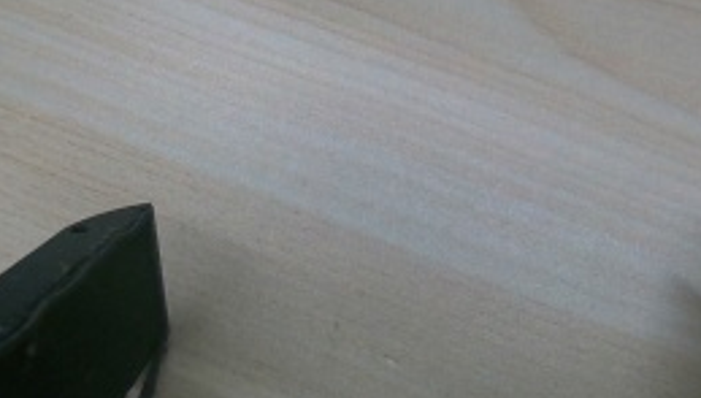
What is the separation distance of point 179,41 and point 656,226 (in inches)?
4.05

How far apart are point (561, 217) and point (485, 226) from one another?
0.01 metres

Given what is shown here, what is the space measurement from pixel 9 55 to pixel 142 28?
2.8 cm

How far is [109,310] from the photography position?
0.234 ft

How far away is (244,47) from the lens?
0.415 feet

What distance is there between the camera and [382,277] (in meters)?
0.10

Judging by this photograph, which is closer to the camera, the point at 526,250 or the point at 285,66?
the point at 526,250

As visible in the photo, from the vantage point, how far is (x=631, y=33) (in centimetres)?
12.1

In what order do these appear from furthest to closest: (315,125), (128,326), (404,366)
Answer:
(315,125)
(404,366)
(128,326)

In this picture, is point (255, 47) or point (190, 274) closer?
point (190, 274)

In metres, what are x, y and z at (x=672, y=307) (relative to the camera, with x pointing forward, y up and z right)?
(0.096, -0.018, 0.055)

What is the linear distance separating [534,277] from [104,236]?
0.07 meters

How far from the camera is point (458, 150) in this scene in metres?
0.11

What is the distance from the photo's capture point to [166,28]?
0.427 feet

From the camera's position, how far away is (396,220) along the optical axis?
0.11 metres

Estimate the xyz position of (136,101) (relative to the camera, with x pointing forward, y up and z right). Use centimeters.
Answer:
(12.3, 2.0, -4.3)

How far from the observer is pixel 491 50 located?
0.12 metres

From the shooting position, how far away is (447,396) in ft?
0.31

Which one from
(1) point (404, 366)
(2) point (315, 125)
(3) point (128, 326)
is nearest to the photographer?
(3) point (128, 326)

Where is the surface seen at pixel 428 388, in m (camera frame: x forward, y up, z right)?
(0.094, -0.030, 0.013)

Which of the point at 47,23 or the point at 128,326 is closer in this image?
the point at 128,326

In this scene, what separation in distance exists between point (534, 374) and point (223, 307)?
53 millimetres

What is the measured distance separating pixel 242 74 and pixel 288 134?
0.059 feet
